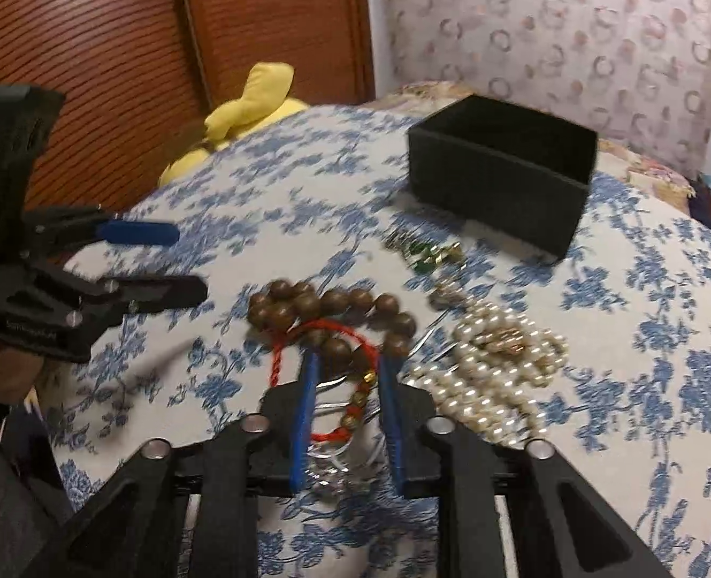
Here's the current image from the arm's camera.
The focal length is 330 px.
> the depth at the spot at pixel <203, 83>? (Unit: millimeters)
710 millimeters
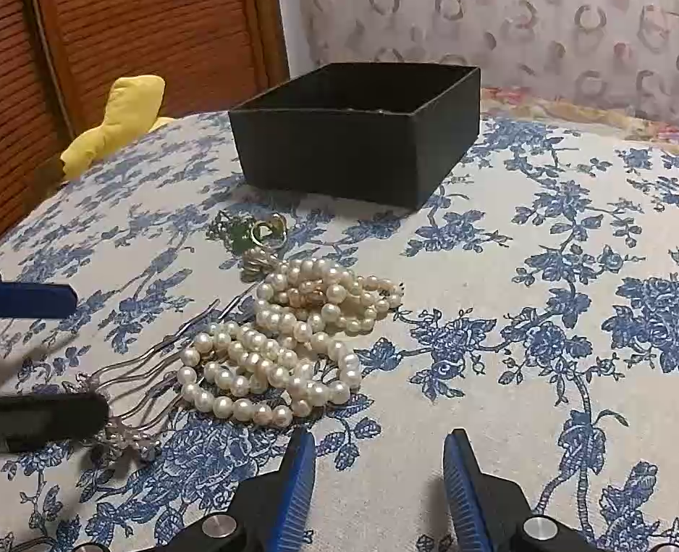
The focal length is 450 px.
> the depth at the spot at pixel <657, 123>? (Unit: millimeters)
1086 millimeters
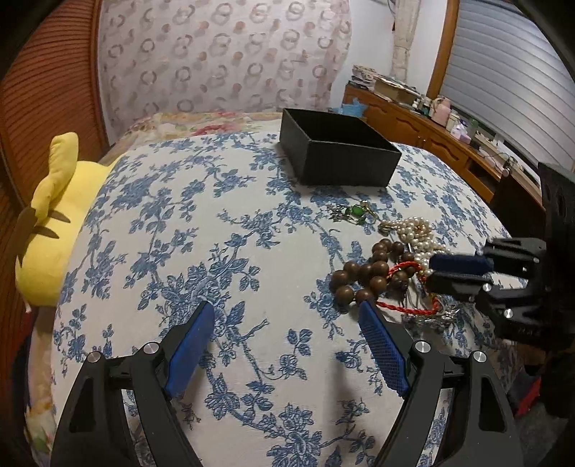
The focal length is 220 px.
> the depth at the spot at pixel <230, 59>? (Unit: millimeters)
1375 millimeters
